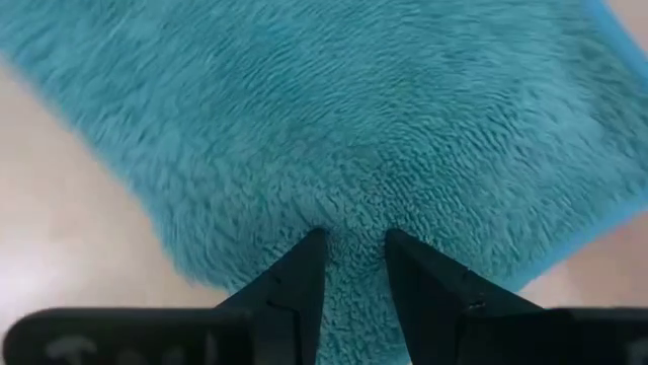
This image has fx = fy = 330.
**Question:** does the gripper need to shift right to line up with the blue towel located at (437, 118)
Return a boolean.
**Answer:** true

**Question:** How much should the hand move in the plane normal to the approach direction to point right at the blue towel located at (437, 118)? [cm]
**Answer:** 2.4 to the right, 3.9 up

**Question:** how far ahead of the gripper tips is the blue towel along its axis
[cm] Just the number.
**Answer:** 0.6

